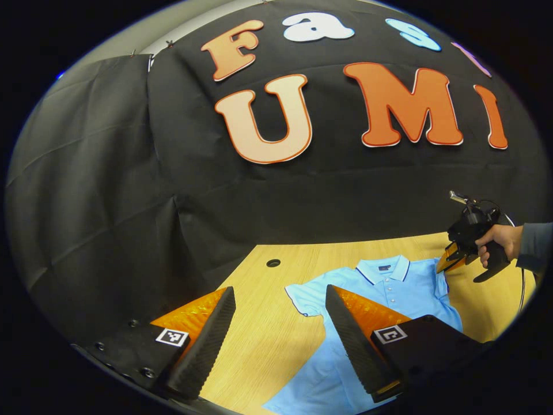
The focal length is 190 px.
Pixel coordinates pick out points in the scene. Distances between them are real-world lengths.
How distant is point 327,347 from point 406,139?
65.9cm

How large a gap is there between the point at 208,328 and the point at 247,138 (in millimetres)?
633

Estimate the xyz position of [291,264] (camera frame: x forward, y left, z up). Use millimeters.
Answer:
(660, -55, -241)

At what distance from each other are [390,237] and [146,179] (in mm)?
1005

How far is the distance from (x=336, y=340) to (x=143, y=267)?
708 mm

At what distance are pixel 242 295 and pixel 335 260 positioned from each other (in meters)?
0.350

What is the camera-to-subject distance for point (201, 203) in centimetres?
73.3

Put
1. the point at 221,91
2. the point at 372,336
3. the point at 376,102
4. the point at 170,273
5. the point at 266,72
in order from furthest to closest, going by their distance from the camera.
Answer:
the point at 170,273
the point at 221,91
the point at 266,72
the point at 376,102
the point at 372,336

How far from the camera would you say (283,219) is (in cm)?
74.6

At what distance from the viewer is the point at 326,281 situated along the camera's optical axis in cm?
51.1

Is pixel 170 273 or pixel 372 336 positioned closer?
pixel 372 336

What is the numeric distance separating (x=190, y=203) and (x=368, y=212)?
2.302 ft

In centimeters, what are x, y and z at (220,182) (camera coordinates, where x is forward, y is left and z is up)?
(71.6, 22.5, 11.6)

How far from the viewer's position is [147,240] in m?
0.586

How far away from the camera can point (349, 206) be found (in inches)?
24.06

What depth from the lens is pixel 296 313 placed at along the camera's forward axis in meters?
0.418

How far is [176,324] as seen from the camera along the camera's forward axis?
0.078 meters

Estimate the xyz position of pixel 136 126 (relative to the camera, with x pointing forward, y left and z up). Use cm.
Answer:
(52.5, 58.0, 38.5)

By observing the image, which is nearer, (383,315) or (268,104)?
(383,315)

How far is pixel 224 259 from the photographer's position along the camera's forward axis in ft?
2.675

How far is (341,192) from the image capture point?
594mm

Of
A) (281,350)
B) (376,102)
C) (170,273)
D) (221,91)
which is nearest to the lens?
(281,350)

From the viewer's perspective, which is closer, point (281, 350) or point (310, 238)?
point (281, 350)
